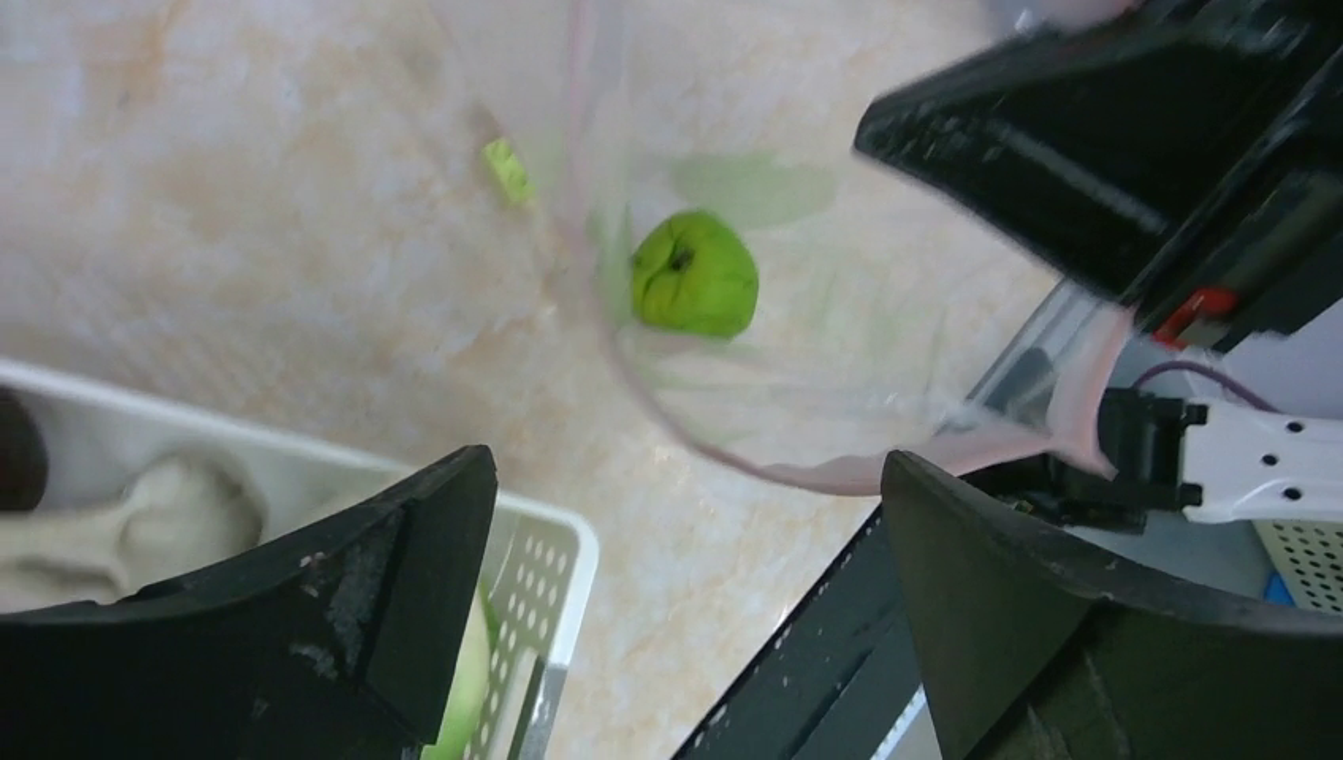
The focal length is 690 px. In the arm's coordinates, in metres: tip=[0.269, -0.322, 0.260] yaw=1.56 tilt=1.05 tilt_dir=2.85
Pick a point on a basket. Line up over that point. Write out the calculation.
Basket: pixel (110, 428)
Going straight down, the gripper lands at: (485, 463)
Offset right in the image ≈ -0.161 m
Offset up in the image ≈ 0.014 m
Image right, in the arm's axes = (cos(yaw), sin(yaw)) = (cos(1.56), sin(1.56)) = (0.011, 1.000)
Image up, in the arm's axes = (-sin(yaw), cos(yaw)) = (-1.000, 0.011)
Move = offset right × image right + offset up × image up = -0.161 × (0.011, 1.000) + 0.014 × (-1.000, 0.011) = (-0.016, -0.161) m
New position = tip + move = (0.269, -0.322) + (-0.016, -0.161) = (0.253, -0.483) m
Length of the move = √((-0.016)² + (-0.161)²) = 0.162 m
Lined up already (within 0.02 m)? 0.162 ≥ 0.02, so no
